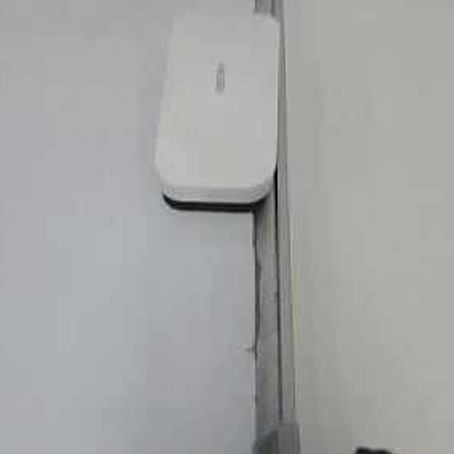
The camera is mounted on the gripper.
1.1 inches wide hole, the white eraser pass or not

Nope

Tell me how far into the scene the white eraser sits, measured from the camera. Measure in inches.

16.6 inches

